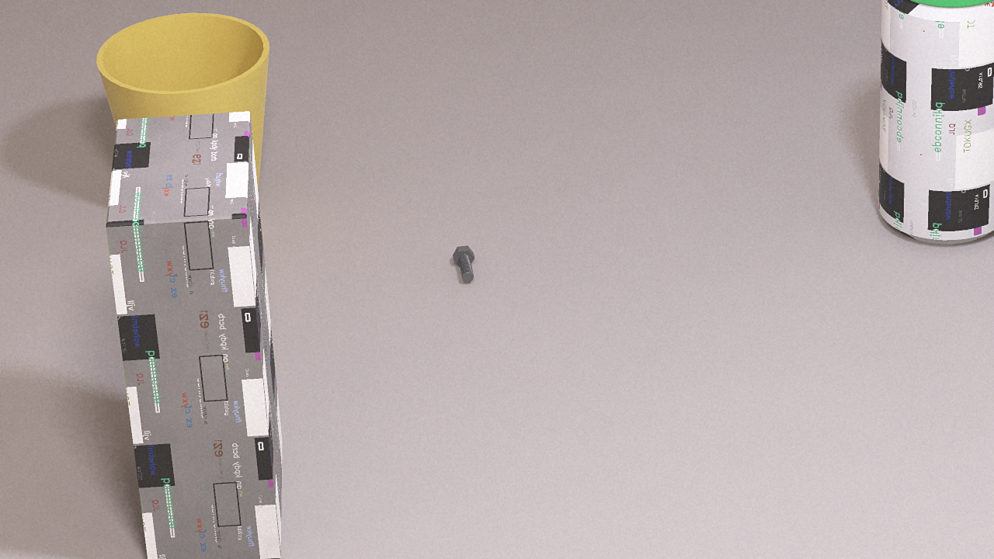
Prompt: Say the depth of the box located at (196, 335). Round it.
Response: Approximately 1.4 meters.

Prompt: Work out how far the bolt located at (464, 262) is from the camera's viewpoint. Round it.
Response: Approximately 1.7 meters.

Prompt: What depth would a depth sensor at the camera report for the point at (960, 462)? Round it.
Response: Depth: 1.5 meters.

Prompt: Estimate depth: the point at (155, 226). Round it.
Response: Around 1.4 meters.

Prompt: What's the distance between the point at (960, 462) and the point at (914, 46)? Round it.
Response: They're about 0.2 meters apart.

